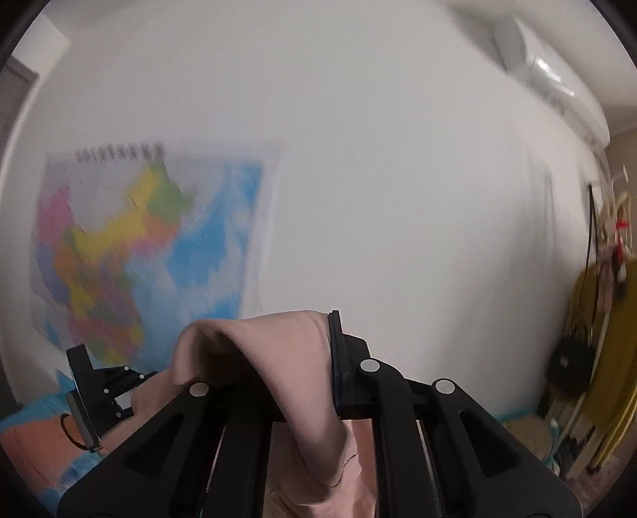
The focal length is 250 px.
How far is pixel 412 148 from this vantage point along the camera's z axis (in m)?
0.509

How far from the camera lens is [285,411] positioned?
0.201 feet

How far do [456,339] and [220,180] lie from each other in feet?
2.201

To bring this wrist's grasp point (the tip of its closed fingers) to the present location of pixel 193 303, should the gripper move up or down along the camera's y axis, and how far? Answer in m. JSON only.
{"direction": "down", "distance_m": 0.059}

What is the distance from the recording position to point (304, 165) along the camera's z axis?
1.619ft

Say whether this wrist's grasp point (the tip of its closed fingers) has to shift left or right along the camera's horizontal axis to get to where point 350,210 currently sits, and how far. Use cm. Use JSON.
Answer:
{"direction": "right", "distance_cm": 7.1}

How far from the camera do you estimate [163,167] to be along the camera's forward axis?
1.527 ft

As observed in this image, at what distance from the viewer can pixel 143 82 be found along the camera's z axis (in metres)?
0.450

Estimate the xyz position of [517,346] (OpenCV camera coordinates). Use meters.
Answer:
(0.625, 0.270, 0.532)

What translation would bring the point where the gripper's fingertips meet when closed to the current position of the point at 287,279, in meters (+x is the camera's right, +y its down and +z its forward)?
(-0.059, 0.007, 0.367)

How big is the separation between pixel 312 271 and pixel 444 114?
54.7 centimetres

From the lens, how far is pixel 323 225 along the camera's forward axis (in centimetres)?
49.9

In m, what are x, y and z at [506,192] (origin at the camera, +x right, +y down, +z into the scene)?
(0.550, -0.190, 0.530)

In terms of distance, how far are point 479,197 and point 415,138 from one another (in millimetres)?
229

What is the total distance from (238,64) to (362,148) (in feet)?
1.309

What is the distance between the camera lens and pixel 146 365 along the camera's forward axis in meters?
0.454

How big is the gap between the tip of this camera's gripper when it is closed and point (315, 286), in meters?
0.370

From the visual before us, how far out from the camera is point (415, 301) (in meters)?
0.517

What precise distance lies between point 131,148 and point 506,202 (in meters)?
1.032

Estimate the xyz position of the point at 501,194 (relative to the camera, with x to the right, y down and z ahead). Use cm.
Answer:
(52.3, -18.0, 52.9)

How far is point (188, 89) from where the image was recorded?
46.1cm

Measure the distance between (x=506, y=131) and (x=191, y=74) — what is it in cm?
95.4
